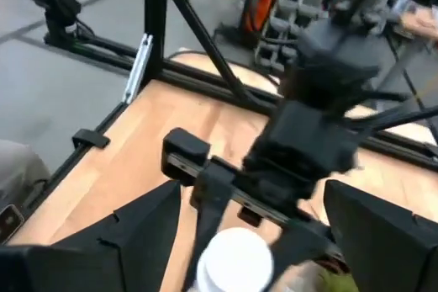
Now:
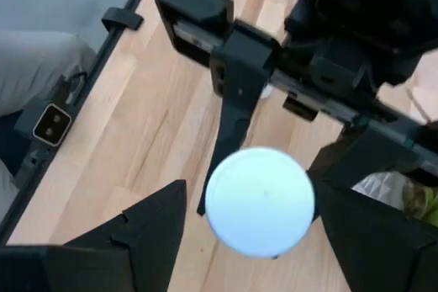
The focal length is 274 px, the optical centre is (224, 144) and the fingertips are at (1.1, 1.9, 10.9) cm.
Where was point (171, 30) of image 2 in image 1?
[164, 158]
